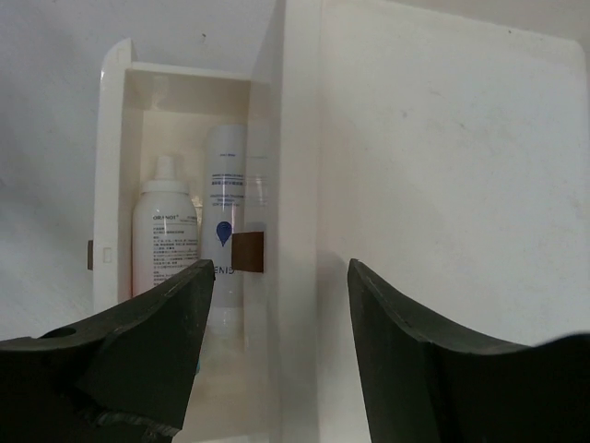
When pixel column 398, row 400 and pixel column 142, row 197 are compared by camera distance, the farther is pixel column 142, row 197.
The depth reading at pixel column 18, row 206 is 0.328 m.
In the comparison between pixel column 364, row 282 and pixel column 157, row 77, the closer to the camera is pixel column 364, row 282.
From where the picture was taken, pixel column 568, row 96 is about 0.197 m away.
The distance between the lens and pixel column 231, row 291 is 0.260 m.
